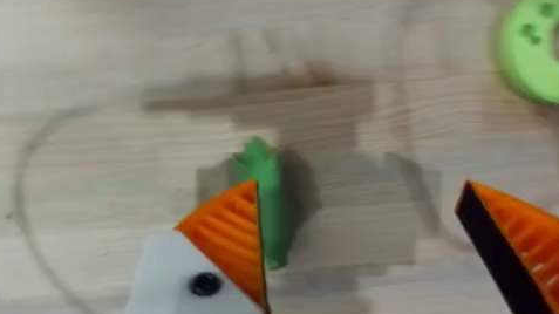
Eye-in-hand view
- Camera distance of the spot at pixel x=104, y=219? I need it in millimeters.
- Close to 309 millimeters.
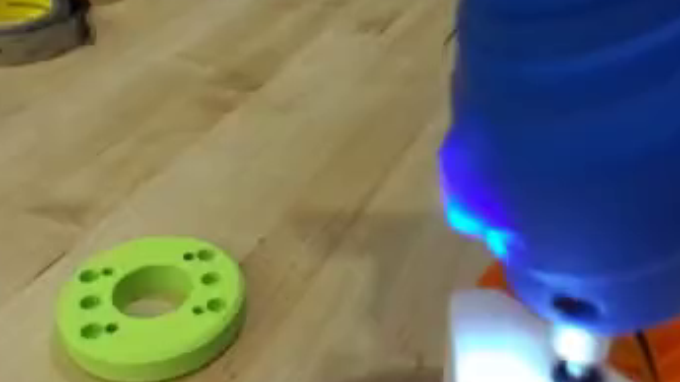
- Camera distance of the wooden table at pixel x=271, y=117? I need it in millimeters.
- Close to 541 millimeters.
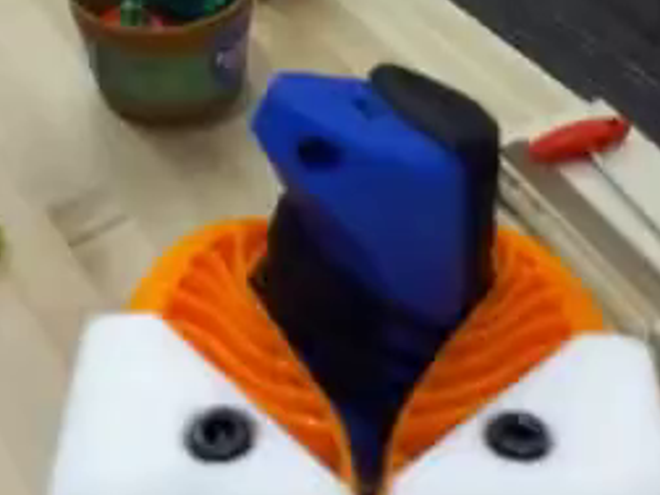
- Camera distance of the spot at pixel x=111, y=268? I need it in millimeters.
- Close to 645 millimeters.
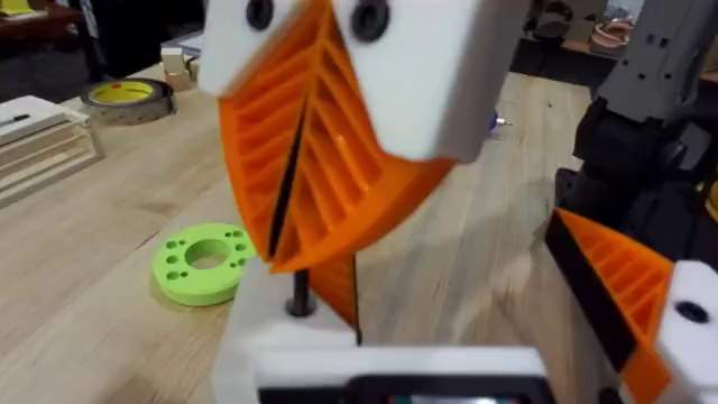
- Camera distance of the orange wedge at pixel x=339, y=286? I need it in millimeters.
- Close to 169 millimeters.
